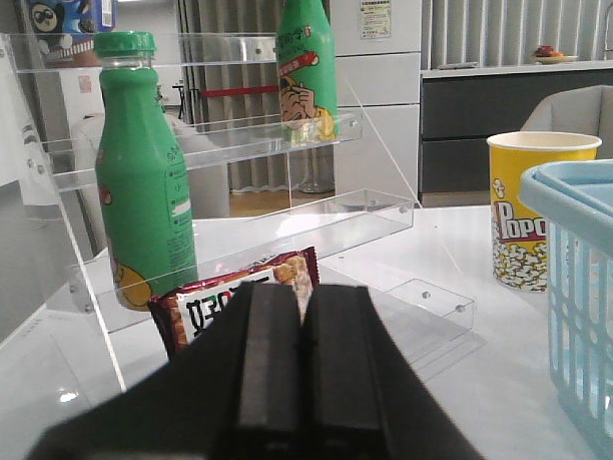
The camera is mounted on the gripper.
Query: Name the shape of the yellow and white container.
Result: Roughly cylindrical
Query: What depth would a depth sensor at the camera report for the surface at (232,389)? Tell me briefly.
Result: The surface at (232,389) sits 7.4 cm from the camera.
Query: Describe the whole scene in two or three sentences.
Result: A clear tiered rack stands on a white surface, holding green bottles and a dark red packet with pale markings. To the right are a yellow and white patterned container and a light blue basket, with dark and white furniture behind. The dark jaws of a gripper reach in from the bottom edge.
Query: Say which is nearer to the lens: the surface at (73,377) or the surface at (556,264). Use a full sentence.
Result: In this photo, of the surface at (73,377) and the surface at (556,264), the one closer to the camera is the surface at (556,264).
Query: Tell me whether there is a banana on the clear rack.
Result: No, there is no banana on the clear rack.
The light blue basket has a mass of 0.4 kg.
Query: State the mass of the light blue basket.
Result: The light blue basket has a mass of 0.4 kg.
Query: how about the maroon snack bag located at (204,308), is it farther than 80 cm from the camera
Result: no
